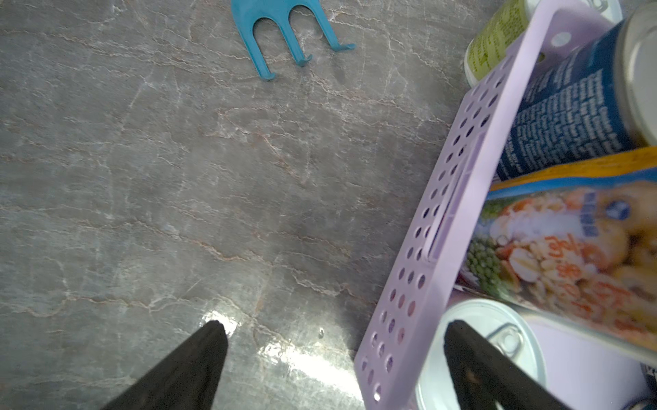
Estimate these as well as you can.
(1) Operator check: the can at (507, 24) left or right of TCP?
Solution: That's right.
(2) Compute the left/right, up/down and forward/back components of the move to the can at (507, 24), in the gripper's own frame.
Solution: You'd move 133 mm to the right, 121 mm up and 149 mm forward.
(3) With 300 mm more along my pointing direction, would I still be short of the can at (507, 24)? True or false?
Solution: false
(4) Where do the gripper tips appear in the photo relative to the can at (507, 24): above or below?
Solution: The gripper tips appear below the can at (507, 24) in the photo.
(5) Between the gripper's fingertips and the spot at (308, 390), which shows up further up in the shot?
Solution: The gripper's fingertips are further up in the shot.
